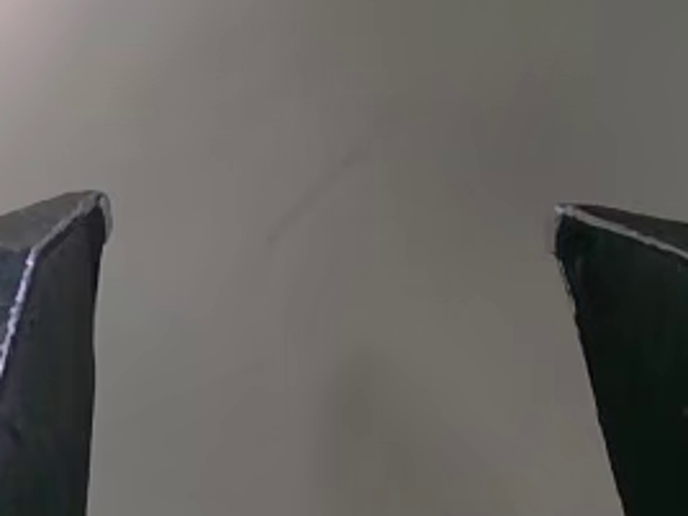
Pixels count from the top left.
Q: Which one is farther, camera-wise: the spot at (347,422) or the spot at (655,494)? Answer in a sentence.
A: Between the spot at (347,422) and the spot at (655,494), the more distant from the lens is the spot at (347,422).
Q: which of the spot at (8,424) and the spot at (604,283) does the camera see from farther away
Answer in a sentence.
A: Between the spot at (8,424) and the spot at (604,283), the object deeper in the scene is the spot at (604,283).
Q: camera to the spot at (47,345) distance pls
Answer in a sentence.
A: The spot at (47,345) has a depth from the camera of 74 mm.
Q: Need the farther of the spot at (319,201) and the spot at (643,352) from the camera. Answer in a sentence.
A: Depth comparison of the spot at (319,201) and the spot at (643,352): the farther is the spot at (319,201).
